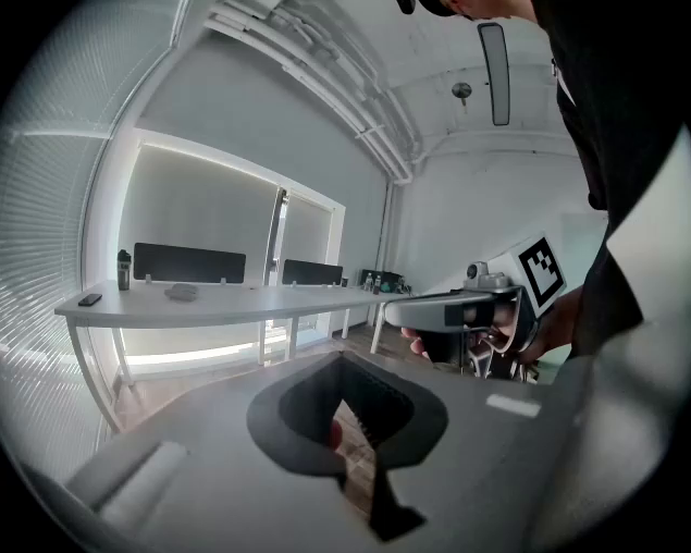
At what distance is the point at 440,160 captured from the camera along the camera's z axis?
8.946 ft

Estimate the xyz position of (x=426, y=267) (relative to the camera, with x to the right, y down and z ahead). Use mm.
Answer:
(1516, -171, 2908)

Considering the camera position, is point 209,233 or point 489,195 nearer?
point 209,233

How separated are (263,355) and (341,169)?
2.398 meters

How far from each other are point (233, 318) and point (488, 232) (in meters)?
3.557

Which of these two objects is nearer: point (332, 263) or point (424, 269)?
point (332, 263)

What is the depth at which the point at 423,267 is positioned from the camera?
2.927 meters

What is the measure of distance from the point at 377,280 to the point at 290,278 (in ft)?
3.201

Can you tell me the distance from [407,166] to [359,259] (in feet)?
6.453

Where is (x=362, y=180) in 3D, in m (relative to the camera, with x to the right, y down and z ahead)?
(0.280, -1.539, 2.382)

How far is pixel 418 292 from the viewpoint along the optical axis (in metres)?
2.963

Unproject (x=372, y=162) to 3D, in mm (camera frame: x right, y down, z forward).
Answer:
(489, -2030, 2552)

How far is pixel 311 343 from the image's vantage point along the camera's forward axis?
6.422 ft

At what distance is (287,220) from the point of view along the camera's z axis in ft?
5.527

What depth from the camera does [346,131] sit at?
6.397 ft

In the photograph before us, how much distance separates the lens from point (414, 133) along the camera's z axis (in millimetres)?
2522

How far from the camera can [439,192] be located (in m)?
2.772

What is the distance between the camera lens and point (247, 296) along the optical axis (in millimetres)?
960

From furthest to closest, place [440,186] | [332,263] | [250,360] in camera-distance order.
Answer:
1. [440,186]
2. [332,263]
3. [250,360]

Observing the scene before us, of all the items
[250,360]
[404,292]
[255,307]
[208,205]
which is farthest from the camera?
[404,292]

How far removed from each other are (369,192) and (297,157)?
1.429 m

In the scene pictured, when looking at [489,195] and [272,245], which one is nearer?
[272,245]

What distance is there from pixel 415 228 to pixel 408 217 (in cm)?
28.2
